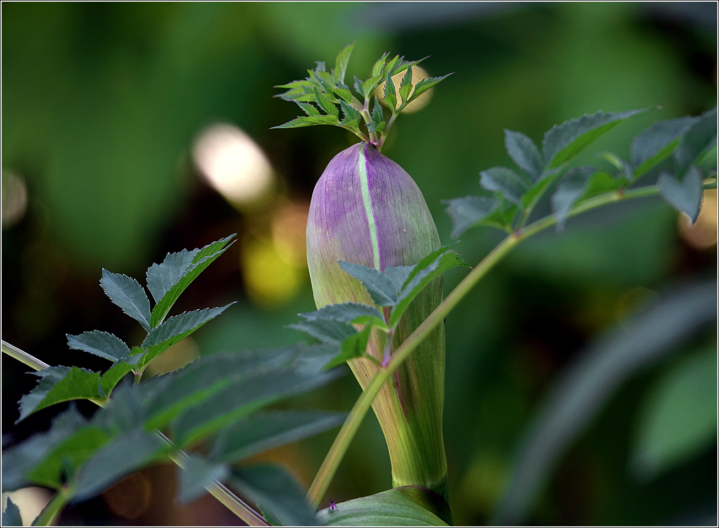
How far are the thick green stem at (x=430, y=323) and the green leaf at (x=246, y=398) from each other, in mm? Answer in JSON.
=> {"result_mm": 63}
camera to the thick green stem at (x=430, y=323) distance pls
Give it in mm. Answer in JSON.
=> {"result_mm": 264}
Between the green leaf at (x=246, y=398) and the purple bud sheath, which is further from where the shot was taken? Answer in JSON.
=> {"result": "purple bud sheath"}
If I'm looking through this camera, how far away is the out-of-focus leaf at (x=270, y=431), in mm? Answer in JSON.
=> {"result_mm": 233}
